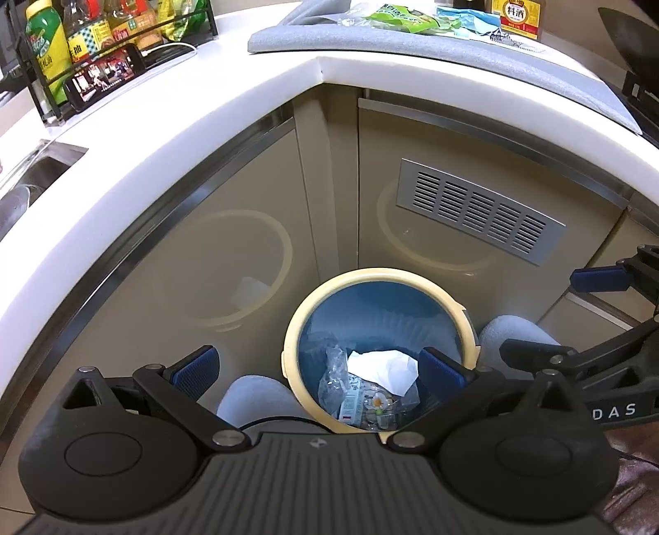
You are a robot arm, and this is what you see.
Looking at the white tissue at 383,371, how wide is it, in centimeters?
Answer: 7.7
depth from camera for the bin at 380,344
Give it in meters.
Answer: 0.629
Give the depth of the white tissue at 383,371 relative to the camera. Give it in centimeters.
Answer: 60.6
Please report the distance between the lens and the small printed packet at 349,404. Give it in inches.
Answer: 22.2
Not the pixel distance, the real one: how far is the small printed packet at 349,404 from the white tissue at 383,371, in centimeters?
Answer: 9.9
